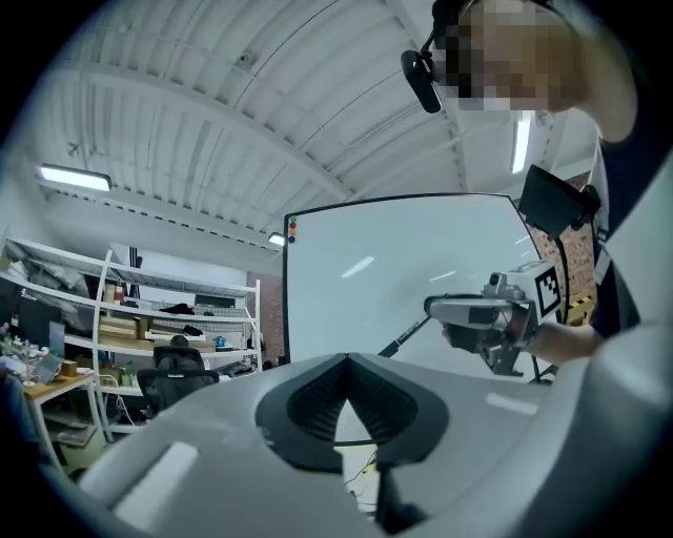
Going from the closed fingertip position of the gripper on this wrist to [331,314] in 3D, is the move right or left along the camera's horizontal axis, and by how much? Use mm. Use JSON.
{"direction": "left", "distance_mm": 33}

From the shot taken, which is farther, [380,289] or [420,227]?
[420,227]

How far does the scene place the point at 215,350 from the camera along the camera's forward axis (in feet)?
4.61

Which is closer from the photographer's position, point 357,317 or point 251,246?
point 357,317

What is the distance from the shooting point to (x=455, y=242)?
0.52m

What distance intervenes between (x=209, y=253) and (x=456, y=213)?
10.333 ft

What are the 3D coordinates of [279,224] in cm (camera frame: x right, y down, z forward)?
(-95.7, -76.8, 237.2)

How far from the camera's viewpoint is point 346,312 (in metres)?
0.50

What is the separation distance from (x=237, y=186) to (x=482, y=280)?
2.33 meters

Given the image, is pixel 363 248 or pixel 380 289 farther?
pixel 363 248

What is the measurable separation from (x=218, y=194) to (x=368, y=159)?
1870mm

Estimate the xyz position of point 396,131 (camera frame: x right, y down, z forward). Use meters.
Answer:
(0.563, -1.386, 1.205)

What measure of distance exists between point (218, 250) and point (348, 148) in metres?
2.51

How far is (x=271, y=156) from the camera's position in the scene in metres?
1.34

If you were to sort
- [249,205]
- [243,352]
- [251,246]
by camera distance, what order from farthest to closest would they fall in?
[251,246] > [249,205] > [243,352]

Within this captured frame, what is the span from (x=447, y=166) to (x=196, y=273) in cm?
527.0

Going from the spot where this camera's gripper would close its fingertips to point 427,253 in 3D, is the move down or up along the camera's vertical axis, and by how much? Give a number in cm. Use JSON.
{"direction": "up", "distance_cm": 12.1}

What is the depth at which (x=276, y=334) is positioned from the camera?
457.4cm

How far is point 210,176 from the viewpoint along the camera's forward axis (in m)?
1.33

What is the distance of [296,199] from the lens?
194.8 centimetres

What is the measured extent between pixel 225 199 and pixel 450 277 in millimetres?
2426

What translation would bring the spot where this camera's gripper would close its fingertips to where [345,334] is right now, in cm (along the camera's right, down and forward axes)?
(1.1, 14.3, 37.2)

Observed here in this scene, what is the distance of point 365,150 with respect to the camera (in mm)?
1414

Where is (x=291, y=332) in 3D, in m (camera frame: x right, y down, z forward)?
(-0.159, 0.200, 0.499)

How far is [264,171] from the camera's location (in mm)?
1488

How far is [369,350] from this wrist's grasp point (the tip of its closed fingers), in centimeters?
40.4

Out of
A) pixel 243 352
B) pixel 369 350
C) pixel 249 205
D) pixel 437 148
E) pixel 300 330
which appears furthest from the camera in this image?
pixel 249 205
